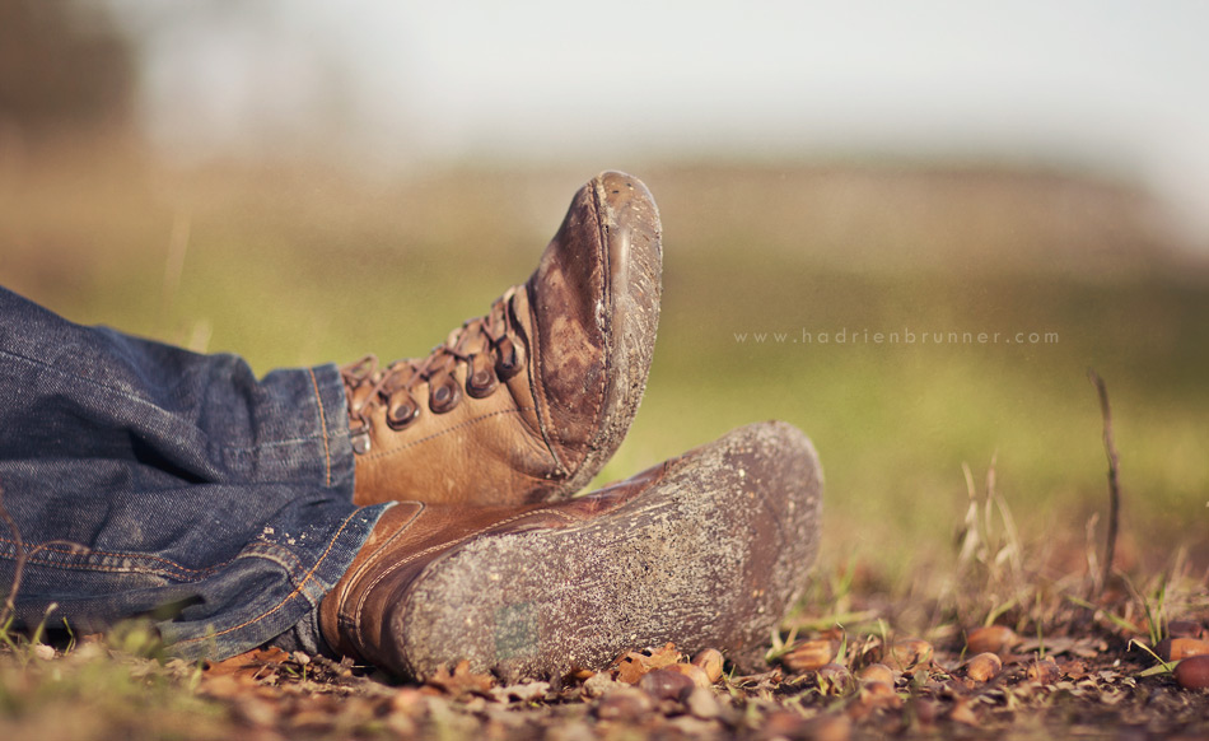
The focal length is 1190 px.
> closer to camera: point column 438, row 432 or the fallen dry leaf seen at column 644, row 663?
Weighing point column 438, row 432 against the fallen dry leaf seen at column 644, row 663 for camera distance, the nearer is the fallen dry leaf seen at column 644, row 663.
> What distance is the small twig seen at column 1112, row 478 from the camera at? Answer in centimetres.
The distance between the lens and the small twig seen at column 1112, row 478 is 74.0 cm.
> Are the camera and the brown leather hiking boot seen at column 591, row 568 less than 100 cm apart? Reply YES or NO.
YES
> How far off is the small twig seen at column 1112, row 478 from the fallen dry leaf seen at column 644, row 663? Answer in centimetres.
The distance of the fallen dry leaf seen at column 644, row 663 from the small twig seen at column 1112, row 478 is about 33.4 cm.
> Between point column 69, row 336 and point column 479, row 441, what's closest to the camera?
When point column 69, row 336 and point column 479, row 441 are compared by distance to the camera, the closer is point column 69, row 336.
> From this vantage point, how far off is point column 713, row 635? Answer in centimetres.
The camera depth at point column 713, row 635 is 63.9 cm.
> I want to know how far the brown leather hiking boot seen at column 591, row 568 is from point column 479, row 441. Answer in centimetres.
Between the brown leather hiking boot seen at column 591, row 568 and point column 479, row 441, the distance is 15.5 cm.
